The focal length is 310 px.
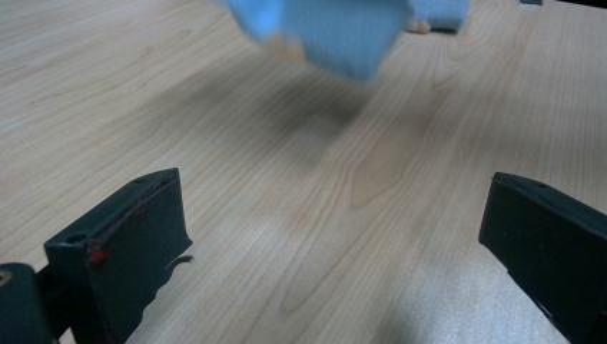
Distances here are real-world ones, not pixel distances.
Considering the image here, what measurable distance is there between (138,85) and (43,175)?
9.1 centimetres

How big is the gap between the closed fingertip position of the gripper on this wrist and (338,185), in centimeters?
4.8

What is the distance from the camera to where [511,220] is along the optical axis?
0.078 m

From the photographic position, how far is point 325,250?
136 millimetres

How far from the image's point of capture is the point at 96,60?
0.252 meters

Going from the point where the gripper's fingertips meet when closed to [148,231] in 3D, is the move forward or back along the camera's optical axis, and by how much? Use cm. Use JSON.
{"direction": "back", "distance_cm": 4.1}

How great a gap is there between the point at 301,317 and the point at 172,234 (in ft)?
0.204

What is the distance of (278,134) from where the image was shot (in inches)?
7.43

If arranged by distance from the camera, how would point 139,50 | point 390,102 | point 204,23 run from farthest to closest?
point 204,23, point 139,50, point 390,102

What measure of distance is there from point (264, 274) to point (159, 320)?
0.138 ft

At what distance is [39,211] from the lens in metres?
0.150

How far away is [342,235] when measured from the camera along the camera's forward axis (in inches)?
5.54

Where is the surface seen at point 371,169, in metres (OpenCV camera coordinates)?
(0.037, -0.001, 0.168)

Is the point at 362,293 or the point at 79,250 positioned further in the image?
the point at 362,293

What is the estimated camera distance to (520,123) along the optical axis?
19.5 cm

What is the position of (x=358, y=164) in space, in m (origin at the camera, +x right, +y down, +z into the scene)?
(0.030, -0.005, 0.171)

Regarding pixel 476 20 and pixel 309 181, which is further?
pixel 476 20

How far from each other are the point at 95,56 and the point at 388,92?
24.0 centimetres

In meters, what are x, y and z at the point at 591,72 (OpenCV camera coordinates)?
(0.221, -0.076, 0.236)

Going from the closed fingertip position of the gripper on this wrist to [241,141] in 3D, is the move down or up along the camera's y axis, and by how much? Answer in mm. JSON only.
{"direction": "up", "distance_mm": 26}

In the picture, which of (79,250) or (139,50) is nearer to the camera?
(79,250)

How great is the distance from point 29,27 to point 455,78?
38.8 centimetres

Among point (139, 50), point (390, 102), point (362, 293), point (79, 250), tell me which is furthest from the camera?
point (139, 50)

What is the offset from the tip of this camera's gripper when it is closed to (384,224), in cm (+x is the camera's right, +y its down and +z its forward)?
(2.8, 1.7, 3.1)

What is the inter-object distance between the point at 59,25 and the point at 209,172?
0.272 metres

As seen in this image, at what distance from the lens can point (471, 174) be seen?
0.166 m

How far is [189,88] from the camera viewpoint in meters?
0.223
